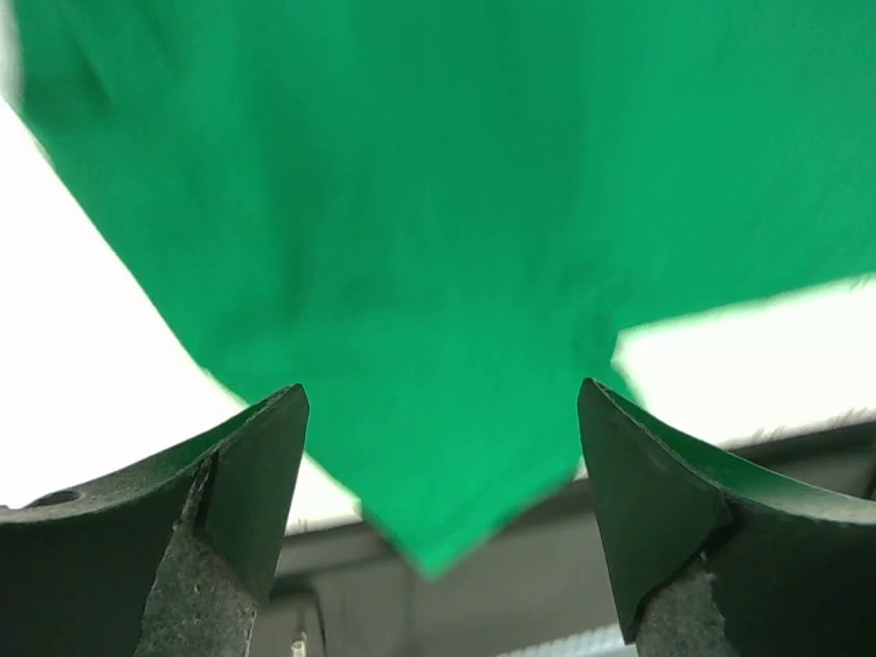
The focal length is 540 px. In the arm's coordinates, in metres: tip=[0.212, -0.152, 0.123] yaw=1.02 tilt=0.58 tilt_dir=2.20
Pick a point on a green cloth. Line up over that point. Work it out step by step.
Green cloth: at (412, 247)
Where the gripper would land: (384, 292)
Offset right in the image: about 0.014 m
Offset up in the image: about 0.020 m
Image right, in the arm's axes = (cos(yaw), sin(yaw)) = (cos(1.02), sin(1.02)) = (0.523, 0.852)
Image up, in the arm's axes = (-sin(yaw), cos(yaw)) = (-0.852, 0.523)
Move = offset right * image right + offset up * image up = 0.014 * (0.523, 0.852) + 0.020 * (-0.852, 0.523) = (-0.010, 0.022) m
New position = tip + move = (0.212, -0.152) + (-0.010, 0.022) = (0.202, -0.130) m
Length of the move = sqrt((-0.010)^2 + 0.022^2) = 0.024 m
Lined up before the move (within 0.02 m)? 0.024 >= 0.02, so no
